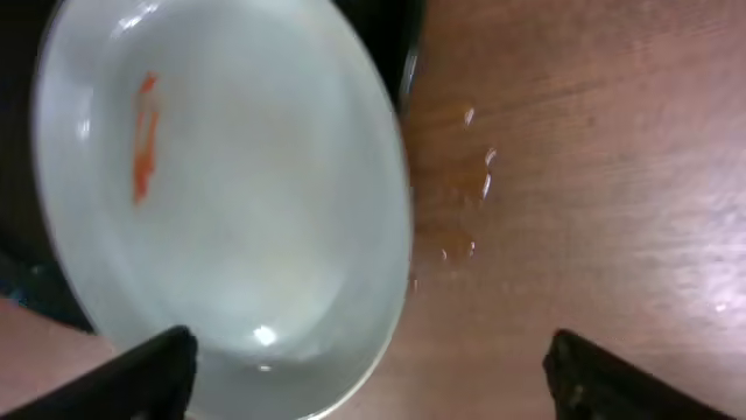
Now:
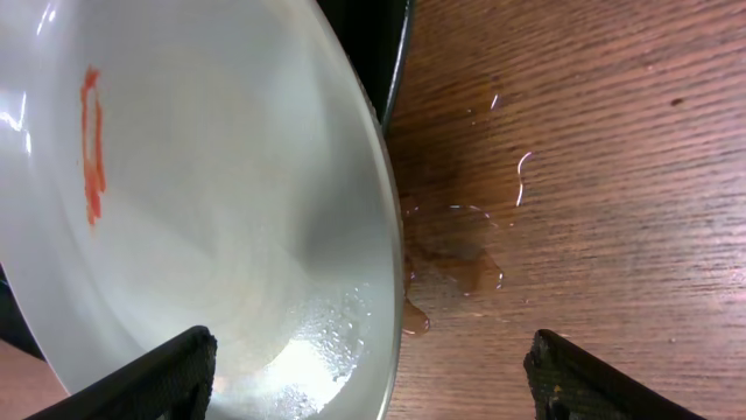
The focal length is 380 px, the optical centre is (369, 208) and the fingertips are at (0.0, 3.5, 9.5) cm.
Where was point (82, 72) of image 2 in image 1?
[141, 77]
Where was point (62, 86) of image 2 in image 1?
[122, 85]
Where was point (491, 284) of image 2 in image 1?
[465, 250]
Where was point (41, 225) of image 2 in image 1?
[92, 202]
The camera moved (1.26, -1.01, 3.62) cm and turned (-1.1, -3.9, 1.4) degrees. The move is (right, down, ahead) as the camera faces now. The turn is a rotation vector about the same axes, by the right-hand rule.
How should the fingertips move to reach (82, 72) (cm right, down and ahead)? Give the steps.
Match in image 1: (141, 77)
Lens distortion: small
With the camera's turn undone = (141, 77) rotated by (1.1, 3.9, -1.4) degrees = (170, 79)
Shift in x = 170 - 82 = 88 px
Pixels from centre = 170 - 369 = -199 px
Depth = (focal length * move right - pixels from centre * move ahead) / shift = (380 * 1.26 - (-199) * 3.62) / 88 = (478.8 - (-720.38)) / 88 = 1199.18 / 88 = 13.6 cm
Right of the camera = (x - centre x) * depth / focal length = (82 - 369) * 13.6 / 380 = -10.3 cm
Down from the camera = (y - centre y) * depth / focal length = (72 - 208) * 13.6 / 380 = -4.9 cm
From the fingertips = (right, down, depth) - fingertips = (-10.3, -4.9, 13.6) - (0.0, 3.5, 9.5) = (-10.3, -8.4, 4.1) cm
Between the fingers? no
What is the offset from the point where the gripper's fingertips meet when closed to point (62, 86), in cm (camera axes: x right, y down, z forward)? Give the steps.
Match in image 1: (122, 85)
Lens distortion: small
With the camera's turn undone = (122, 85) rotated by (1.1, 3.9, -1.4) degrees = (153, 88)
Shift in x = 153 - 62 = 91 px
Pixels from centre = 153 - 369 = -216 px
Depth = (focal length * move right - pixels from centre * move ahead) / shift = (380 * 1.26 - (-216) * 3.62) / 91 = (478.8 - (-781.92)) / 91 = 1260.72 / 91 = 13.9 cm
Right of the camera: about -11.4 cm
Down from the camera: about -4.5 cm
From the fingertips = (right, down, depth) - fingertips = (-11.4, -4.5, 13.9) - (0.0, 3.5, 9.5) = (-11.4, -8.0, 4.4) cm
Between the fingers? no
